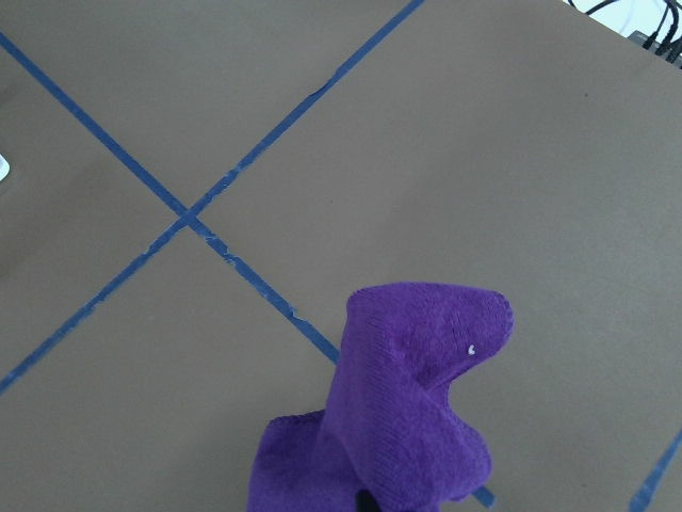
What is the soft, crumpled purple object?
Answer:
It is a piece of cloth.
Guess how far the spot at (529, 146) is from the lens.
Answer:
The spot at (529, 146) sits about 43.3 cm away.
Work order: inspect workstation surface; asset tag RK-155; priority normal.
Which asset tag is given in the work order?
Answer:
RK-155
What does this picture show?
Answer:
A rumpled purple cloth lies on a plain brownish-grey surface marked with crossing blue lines, with some dark cables at the top right corner.
